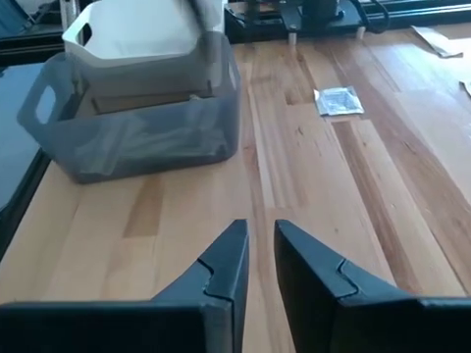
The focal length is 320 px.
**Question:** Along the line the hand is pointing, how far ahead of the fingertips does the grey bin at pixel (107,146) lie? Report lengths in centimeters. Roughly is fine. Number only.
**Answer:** 19

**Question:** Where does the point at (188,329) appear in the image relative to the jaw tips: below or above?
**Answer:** below

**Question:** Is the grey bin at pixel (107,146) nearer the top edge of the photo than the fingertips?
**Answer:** yes

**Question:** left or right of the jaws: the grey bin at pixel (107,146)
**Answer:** left

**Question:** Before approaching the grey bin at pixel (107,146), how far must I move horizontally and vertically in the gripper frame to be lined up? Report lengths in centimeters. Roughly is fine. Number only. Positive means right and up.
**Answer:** (-13, -2)

